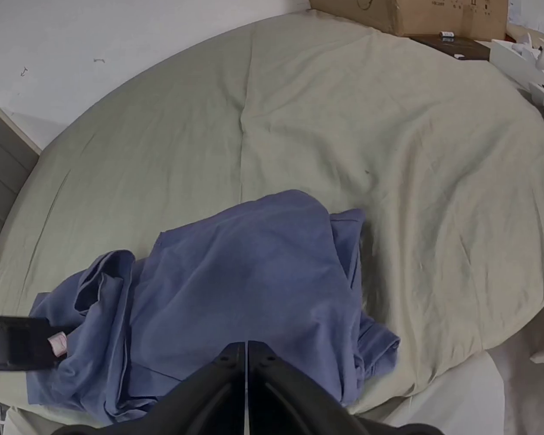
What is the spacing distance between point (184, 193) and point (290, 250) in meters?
0.179

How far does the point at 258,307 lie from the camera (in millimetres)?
152

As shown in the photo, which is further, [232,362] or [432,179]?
[432,179]

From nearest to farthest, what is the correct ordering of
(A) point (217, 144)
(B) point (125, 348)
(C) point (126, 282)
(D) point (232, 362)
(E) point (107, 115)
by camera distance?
(D) point (232, 362) < (B) point (125, 348) < (C) point (126, 282) < (A) point (217, 144) < (E) point (107, 115)

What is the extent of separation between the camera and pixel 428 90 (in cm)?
30.8

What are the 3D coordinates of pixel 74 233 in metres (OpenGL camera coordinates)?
(-0.331, -0.019, -0.322)

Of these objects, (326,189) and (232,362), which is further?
(326,189)

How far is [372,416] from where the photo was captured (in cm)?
13.4

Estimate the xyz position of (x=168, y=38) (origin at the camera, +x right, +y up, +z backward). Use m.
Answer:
(-0.408, 0.781, -0.806)

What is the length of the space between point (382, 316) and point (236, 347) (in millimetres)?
120

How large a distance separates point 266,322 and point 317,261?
5.3 cm

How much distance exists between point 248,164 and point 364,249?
0.545 feet

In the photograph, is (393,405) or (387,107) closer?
(393,405)

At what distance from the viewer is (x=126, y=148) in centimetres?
42.4

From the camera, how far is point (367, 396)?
135mm

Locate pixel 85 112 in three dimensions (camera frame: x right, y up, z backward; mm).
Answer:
(-828, 514, -843)

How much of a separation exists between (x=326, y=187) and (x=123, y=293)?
0.728 feet

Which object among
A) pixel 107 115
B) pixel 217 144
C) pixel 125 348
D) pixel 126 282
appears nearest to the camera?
pixel 125 348

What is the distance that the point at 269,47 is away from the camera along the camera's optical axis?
54.3cm

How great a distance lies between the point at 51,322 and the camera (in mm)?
201

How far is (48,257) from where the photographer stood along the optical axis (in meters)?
0.315

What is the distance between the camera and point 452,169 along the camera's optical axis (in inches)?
8.69

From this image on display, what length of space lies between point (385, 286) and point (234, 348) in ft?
0.429
